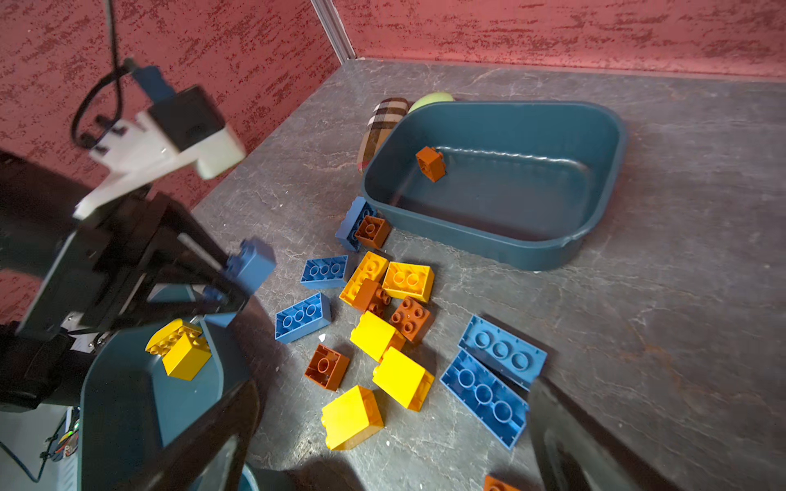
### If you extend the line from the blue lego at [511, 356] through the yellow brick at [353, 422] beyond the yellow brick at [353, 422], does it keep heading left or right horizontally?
left

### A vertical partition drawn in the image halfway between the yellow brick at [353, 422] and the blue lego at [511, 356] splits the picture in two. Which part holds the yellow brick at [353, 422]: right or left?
left

